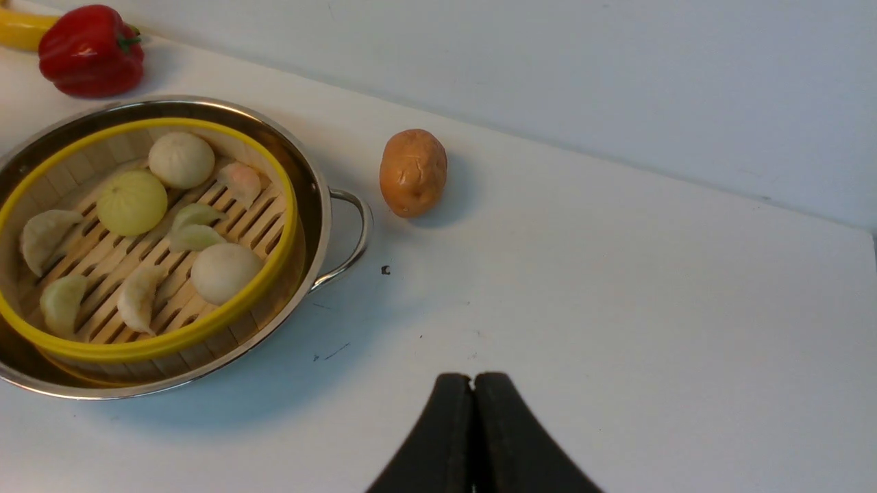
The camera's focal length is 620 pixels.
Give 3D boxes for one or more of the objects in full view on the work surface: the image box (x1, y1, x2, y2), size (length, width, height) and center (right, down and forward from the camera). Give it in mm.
1. brown potato: [380, 129, 447, 218], [74, 58, 60], [-23, -59, 577] mm

